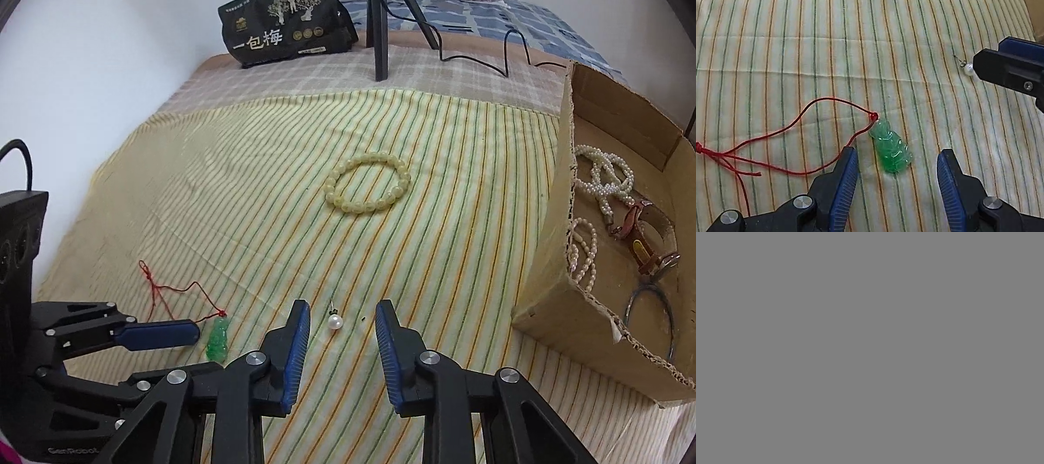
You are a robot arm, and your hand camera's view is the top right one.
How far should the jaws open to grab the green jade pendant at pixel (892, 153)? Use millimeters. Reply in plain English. The green jade pendant at pixel (892, 153) measures 16 millimeters across.
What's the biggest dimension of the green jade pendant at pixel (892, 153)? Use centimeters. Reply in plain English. In the real world, the longest dimension of the green jade pendant at pixel (892, 153) is about 2.9 centimeters.
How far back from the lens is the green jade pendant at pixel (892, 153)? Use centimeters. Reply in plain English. In camera coordinates, the green jade pendant at pixel (892, 153) has a depth of 13.0 centimeters.
